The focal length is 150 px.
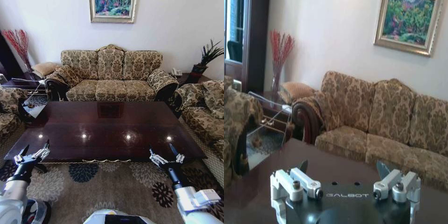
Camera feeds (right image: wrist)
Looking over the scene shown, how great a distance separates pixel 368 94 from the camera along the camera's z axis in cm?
209.5

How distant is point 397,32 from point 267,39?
212.2cm

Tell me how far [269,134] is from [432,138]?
2.309 metres

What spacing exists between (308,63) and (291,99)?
70.9 cm

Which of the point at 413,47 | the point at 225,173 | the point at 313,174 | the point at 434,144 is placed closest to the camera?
the point at 313,174

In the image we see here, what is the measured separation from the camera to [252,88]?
2487mm

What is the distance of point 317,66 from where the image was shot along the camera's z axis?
249.4 centimetres

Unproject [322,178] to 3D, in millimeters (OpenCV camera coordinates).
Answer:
(-78, 277, 857)

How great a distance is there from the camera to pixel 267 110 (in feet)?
6.017

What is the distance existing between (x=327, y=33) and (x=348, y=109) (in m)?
1.001

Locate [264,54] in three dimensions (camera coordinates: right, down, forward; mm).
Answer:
(-1241, -748, 2621)

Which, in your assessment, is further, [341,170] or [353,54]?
[353,54]

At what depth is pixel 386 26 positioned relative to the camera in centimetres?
222.6

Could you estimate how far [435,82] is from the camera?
2.177 metres

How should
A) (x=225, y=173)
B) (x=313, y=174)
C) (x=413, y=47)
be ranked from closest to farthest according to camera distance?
(x=313, y=174), (x=225, y=173), (x=413, y=47)

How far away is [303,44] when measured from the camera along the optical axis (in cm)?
250.7

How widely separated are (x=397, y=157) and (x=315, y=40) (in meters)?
1.799

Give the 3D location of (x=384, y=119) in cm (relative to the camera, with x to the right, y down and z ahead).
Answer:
(64.7, 7.7, 203.6)

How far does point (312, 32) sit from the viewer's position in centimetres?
245.8

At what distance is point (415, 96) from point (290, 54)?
6.545 feet

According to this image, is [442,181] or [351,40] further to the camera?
[351,40]

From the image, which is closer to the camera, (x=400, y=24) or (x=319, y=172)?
(x=319, y=172)

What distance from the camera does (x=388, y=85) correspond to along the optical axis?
2.099 meters
